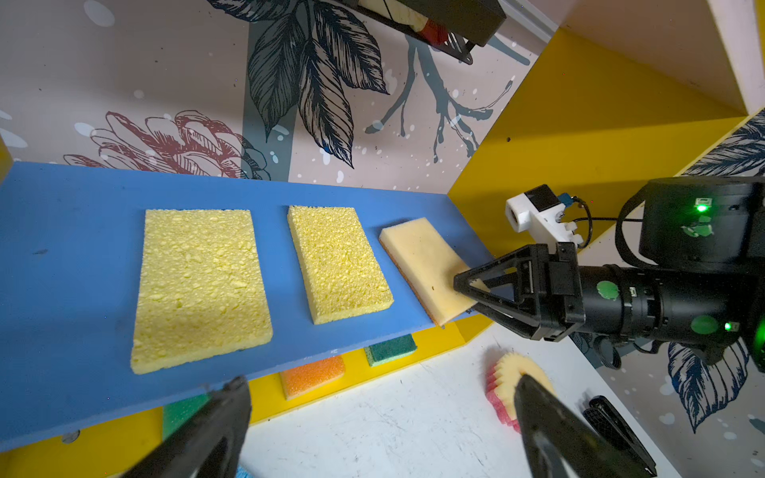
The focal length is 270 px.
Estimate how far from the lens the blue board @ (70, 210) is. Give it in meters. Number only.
0.206
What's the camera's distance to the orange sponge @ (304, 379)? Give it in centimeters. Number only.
30.0
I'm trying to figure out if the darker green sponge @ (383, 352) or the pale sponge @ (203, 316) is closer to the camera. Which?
pale sponge
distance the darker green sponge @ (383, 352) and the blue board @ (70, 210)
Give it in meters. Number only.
0.332
